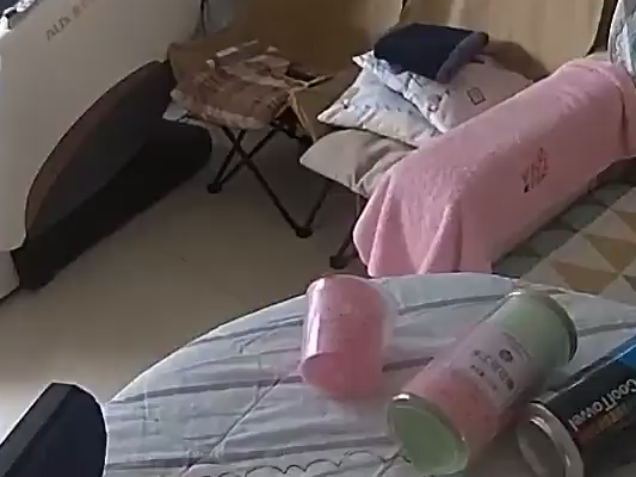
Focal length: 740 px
> If a robot wrongly reported which side of the pink cup the pink-green canister is on, what did it report, right or left?
left
> Which vertical rule-of-thirds line is the pink-green canister farther from: right or left?
left
